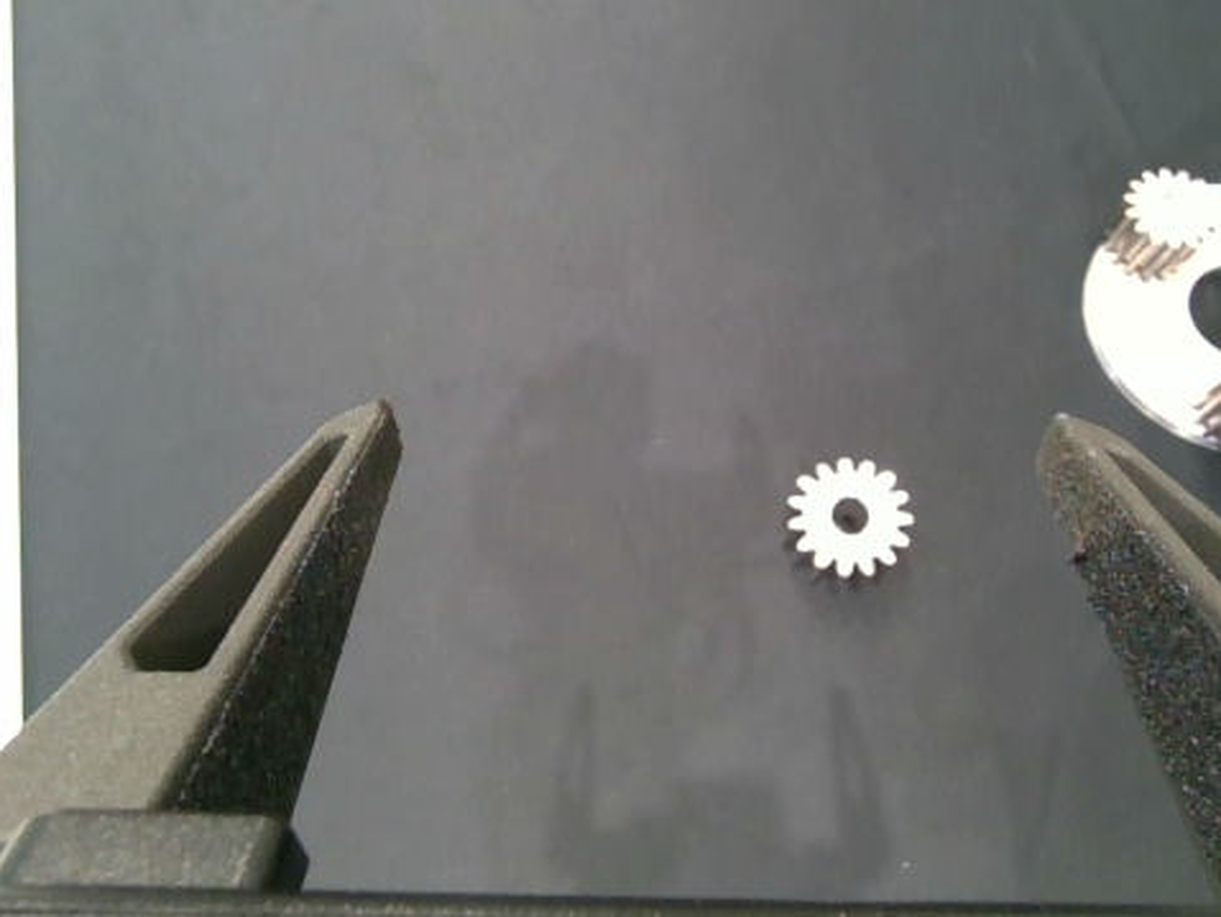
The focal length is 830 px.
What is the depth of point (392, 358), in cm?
41.3
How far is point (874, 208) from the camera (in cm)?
42.8
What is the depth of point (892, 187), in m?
0.432
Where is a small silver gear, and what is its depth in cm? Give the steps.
Location: (1158, 233)
Edges: (1125, 205), (1198, 242)
Size in pixels = √((1198 - 1125)² + (242 - 205)²) = 82 px
True size ≈ 3.7 cm
Depth = focal length × true size / size in pixels = 830 × 3.7 / 82 = 37.5 cm
